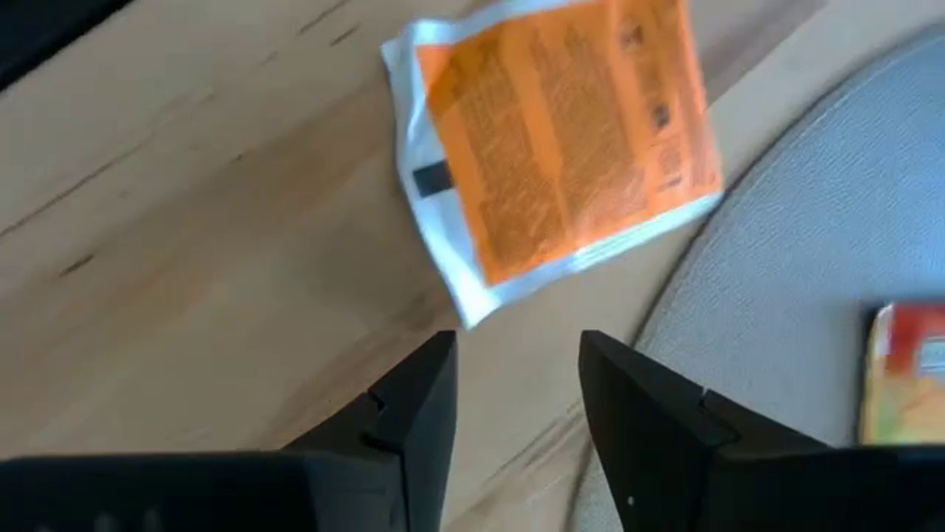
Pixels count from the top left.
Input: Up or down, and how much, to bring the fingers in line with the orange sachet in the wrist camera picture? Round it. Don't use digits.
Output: Up by four centimetres.
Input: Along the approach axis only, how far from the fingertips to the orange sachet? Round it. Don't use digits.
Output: Two centimetres.
